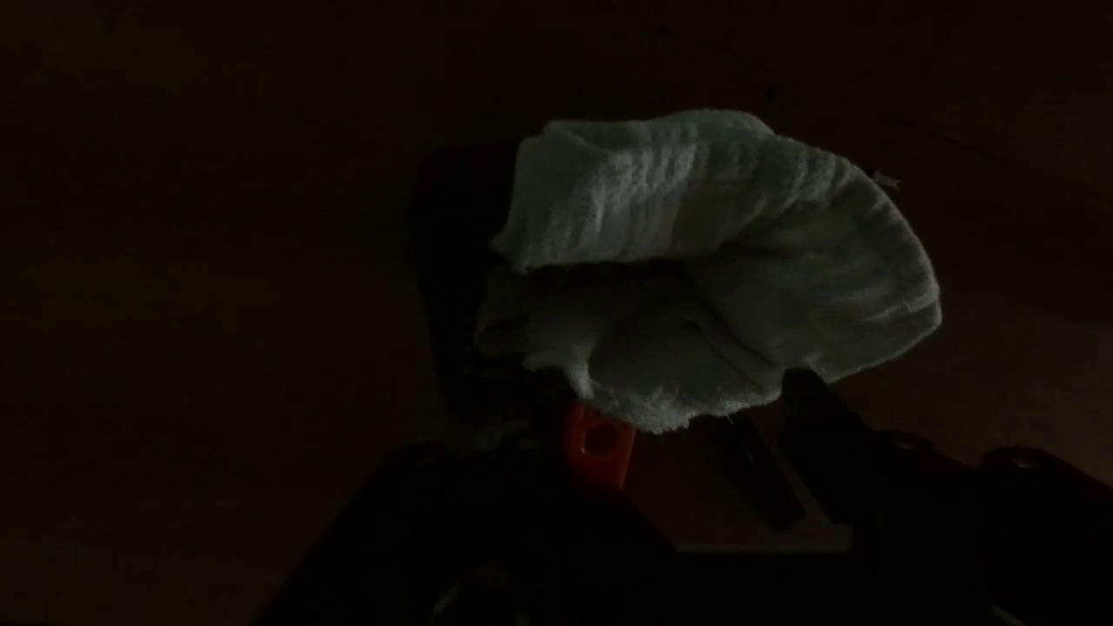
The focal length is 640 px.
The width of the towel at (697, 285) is 14.8 centimeters.
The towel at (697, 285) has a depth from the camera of 24.4 centimeters.
